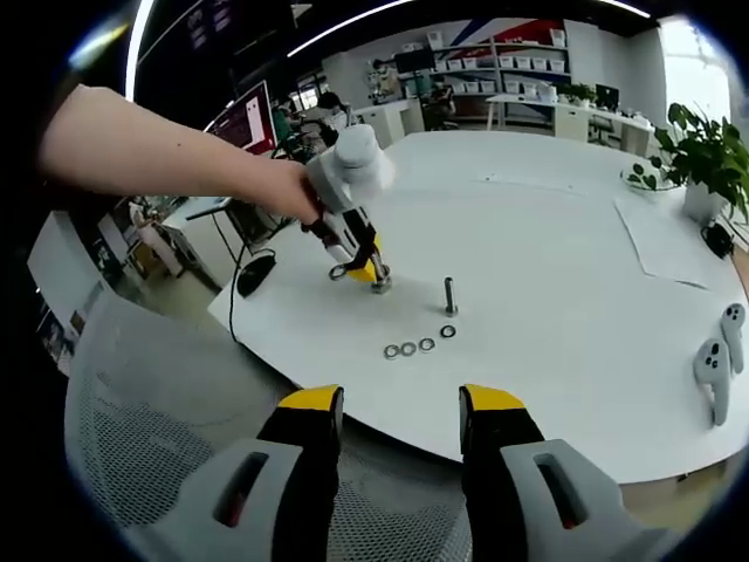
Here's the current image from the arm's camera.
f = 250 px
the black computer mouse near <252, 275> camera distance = 47.6 cm
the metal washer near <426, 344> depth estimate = 29.2 cm
